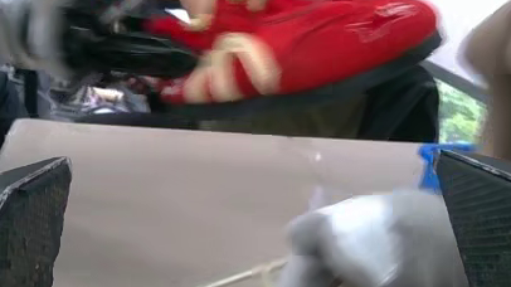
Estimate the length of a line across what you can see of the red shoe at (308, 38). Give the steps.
Actual span: about 13.6 cm
Opposite edges: (201, 56), (436, 19)
Span in pixels = sqrt((436 - 201)^2 + (56 - 19)^2) = 238 px
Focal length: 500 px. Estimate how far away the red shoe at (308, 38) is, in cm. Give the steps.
Distance from the camera = focal length * actual span / span in pixels = 500 * 13.6 / 238 = 28.6 cm
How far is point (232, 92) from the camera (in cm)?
29.5
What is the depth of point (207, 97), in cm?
30.8
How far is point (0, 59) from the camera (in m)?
0.382
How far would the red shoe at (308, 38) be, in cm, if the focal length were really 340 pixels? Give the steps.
Distance from the camera = focal length * actual span / span in pixels = 340 * 13.6 / 238 = 19.4 cm
